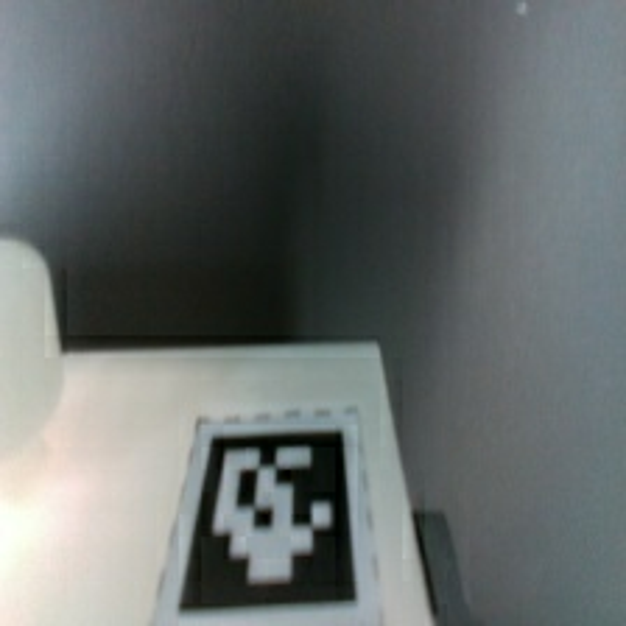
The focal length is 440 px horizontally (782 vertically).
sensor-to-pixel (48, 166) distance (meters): 0.10
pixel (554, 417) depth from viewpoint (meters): 0.13
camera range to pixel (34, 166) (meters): 0.10
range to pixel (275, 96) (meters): 0.10
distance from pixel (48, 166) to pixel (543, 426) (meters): 0.13
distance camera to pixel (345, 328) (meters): 0.12
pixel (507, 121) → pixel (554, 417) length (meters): 0.05
